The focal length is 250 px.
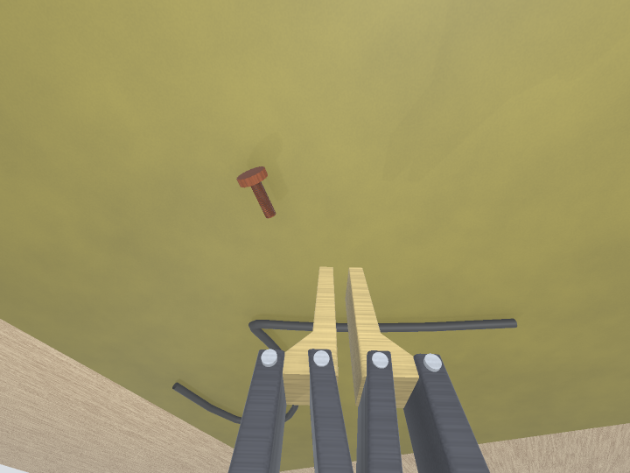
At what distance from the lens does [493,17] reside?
0.092 m

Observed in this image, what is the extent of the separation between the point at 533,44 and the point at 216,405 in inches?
14.18

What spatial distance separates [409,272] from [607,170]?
10.6cm

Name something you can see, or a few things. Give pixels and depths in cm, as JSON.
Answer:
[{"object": "bolt", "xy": [257, 187], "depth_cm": 12.2}]

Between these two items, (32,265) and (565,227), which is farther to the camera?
(32,265)

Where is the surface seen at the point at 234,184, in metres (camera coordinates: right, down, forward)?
(-0.042, -0.027, 0.131)

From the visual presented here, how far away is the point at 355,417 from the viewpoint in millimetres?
277

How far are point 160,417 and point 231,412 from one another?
7.437 ft

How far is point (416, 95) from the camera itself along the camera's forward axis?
10.7 cm

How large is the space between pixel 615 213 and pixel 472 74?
0.374 ft

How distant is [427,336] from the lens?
19.6cm

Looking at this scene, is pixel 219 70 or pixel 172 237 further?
pixel 172 237

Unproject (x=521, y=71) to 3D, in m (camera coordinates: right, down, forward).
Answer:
(0.082, -0.066, 0.101)

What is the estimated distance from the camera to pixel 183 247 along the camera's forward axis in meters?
0.154

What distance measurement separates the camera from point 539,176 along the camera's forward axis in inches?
4.89

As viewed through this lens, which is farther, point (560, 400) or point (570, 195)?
point (560, 400)

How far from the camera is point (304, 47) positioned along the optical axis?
0.324ft

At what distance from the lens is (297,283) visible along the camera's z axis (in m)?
0.168
